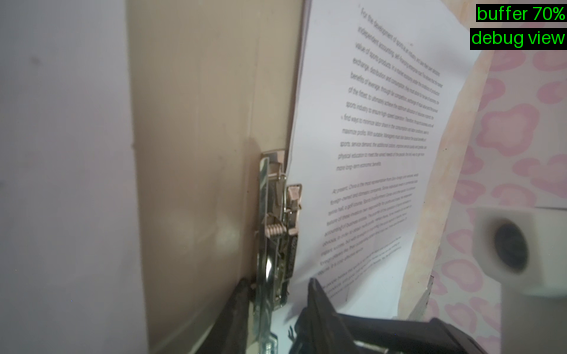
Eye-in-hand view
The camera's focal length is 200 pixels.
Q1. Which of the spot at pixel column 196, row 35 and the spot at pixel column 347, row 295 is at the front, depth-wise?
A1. the spot at pixel column 196, row 35

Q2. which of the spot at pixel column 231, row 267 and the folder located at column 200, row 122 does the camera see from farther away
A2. the spot at pixel column 231, row 267

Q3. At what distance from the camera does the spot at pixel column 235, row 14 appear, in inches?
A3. 2.4 inches

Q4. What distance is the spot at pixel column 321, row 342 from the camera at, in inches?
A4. 2.7 inches

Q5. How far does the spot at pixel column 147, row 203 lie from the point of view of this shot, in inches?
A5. 2.2 inches

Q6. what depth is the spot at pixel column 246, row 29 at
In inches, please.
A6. 2.5 inches

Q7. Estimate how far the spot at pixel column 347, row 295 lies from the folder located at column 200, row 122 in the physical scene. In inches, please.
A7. 6.4 inches

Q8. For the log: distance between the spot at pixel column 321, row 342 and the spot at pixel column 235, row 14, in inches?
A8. 4.1 inches

